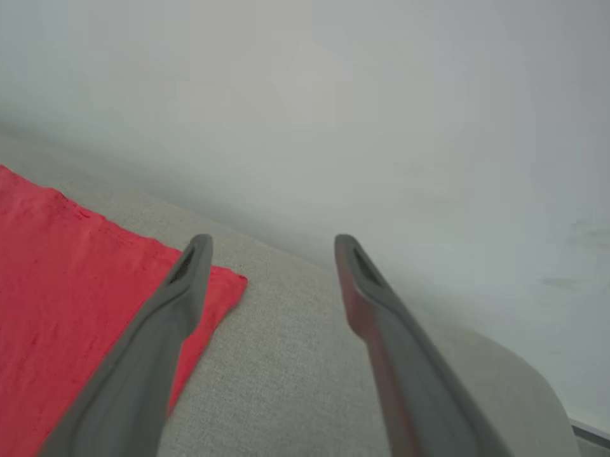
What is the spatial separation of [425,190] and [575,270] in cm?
22.8

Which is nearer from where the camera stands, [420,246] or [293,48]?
[293,48]

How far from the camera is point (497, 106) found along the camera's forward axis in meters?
0.340

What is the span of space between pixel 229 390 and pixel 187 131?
368 mm

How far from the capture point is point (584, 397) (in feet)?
1.946

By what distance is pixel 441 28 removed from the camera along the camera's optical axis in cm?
30.8

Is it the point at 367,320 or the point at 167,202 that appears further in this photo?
the point at 167,202

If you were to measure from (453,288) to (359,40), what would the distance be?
0.390m

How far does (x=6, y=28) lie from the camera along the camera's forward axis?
41.6cm

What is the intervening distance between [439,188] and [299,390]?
297 mm

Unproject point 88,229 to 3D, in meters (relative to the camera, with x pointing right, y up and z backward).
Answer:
(-0.242, -0.001, -0.318)

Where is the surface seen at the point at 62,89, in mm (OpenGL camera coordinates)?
(-403, 234, -461)

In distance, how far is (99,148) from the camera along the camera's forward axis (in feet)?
1.706

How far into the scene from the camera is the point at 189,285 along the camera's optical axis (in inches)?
3.07

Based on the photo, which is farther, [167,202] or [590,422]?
[590,422]

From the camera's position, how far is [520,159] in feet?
1.207

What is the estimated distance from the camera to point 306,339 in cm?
30.8
